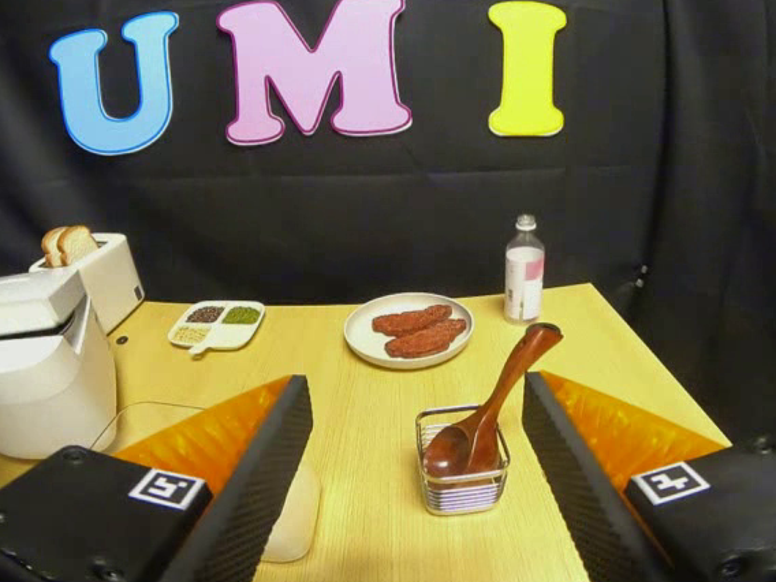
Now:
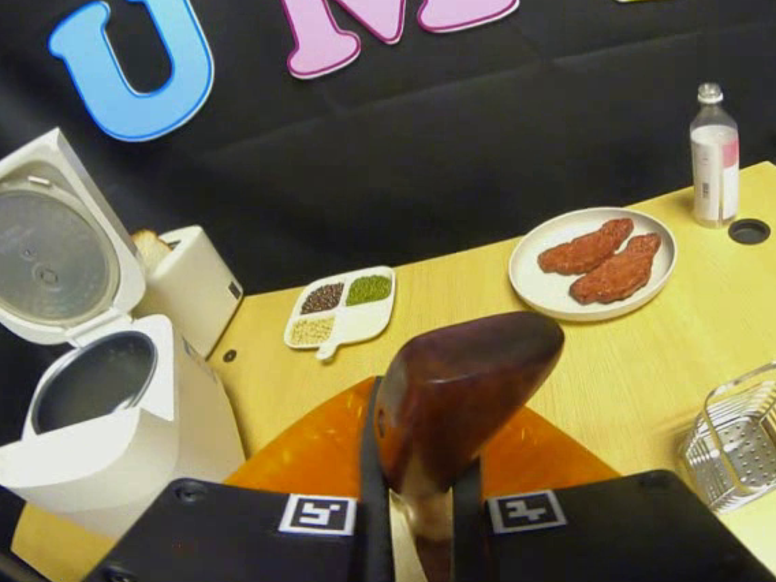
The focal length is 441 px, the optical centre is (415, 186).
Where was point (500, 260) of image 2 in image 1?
[344, 316]
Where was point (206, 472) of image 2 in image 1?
[90, 397]
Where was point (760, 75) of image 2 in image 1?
[615, 213]
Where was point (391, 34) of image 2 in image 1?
[308, 127]
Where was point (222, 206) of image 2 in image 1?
[145, 225]
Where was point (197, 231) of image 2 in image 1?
[122, 238]
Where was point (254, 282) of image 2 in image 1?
[155, 291]
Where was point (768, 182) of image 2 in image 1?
[578, 299]
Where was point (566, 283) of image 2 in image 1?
[384, 340]
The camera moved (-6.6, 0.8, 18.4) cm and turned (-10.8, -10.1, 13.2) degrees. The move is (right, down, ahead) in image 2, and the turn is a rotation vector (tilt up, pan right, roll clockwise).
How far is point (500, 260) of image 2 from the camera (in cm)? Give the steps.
Same point in image 1: (344, 316)
Lens distortion: too large to triangulate
Depth by eye ≈ 58.0 cm
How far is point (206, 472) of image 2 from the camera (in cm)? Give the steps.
Same point in image 1: (90, 397)
Lens distortion: too large to triangulate
Depth by eye ≈ 23.8 cm
